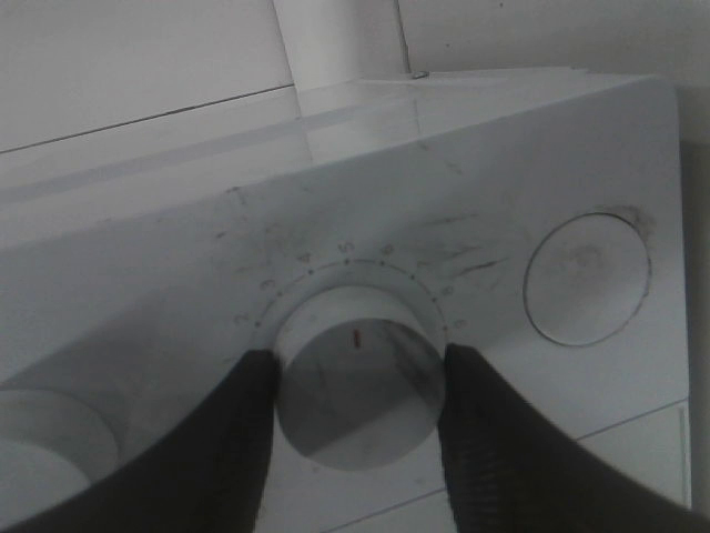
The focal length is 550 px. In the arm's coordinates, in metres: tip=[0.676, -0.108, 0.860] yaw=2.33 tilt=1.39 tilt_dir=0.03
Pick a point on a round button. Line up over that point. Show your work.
Round button: pixel (585, 278)
Spot straight below the gripper: (356, 389)
Offset right in the image ≈ -0.013 m, ignoring height (the point only appears right of the landing spot because of the viewpoint)
Offset up in the image ≈ -0.012 m, ignoring height (the point only appears above the landing spot because of the viewpoint)
Image right, in the arm's axes = (cos(yaw), sin(yaw)) = (cos(2.33), sin(2.33)) = (-0.688, 0.725)
Image up, in the arm's axes = (-sin(yaw), cos(yaw)) = (-0.725, -0.688)
Move = offset right · image right + offset up · image up = -0.013 · (-0.688, 0.725) + (-0.012) · (-0.725, -0.688) = (0.018, -0.001) m
Target = tip + move = (0.676, -0.108) + (0.018, -0.001) = (0.694, -0.109) m
Distance to move = √(0.018² + (-0.001)²) = 0.018 m
Lined up before moving (within 0.02 m)? 0.018 < 0.02, so yes
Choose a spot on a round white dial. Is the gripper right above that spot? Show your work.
Round white dial: pixel (356, 356)
Spot straight below the gripper: (356, 389)
Offset right in the image ≈ -0.005 m
Offset up in the image ≈ 0.009 m
Image right, in the arm's axes = (cos(yaw), sin(yaw)) = (cos(2.33), sin(2.33)) = (-0.688, 0.725)
Image up, in the arm's axes = (-sin(yaw), cos(yaw)) = (-0.725, -0.688)
Move = offset right · image right + offset up · image up = -0.005 · (-0.688, 0.725) + 0.009 · (-0.725, -0.688) = (-0.003, -0.010) m
Target = tip + move = (0.676, -0.108) + (-0.003, -0.010) = (0.673, -0.118) m
Distance to move = √((-0.003)² + (-0.010)²) = 0.010 m
Lined up (within 0.02 m)? 0.010 < 0.02, so yes
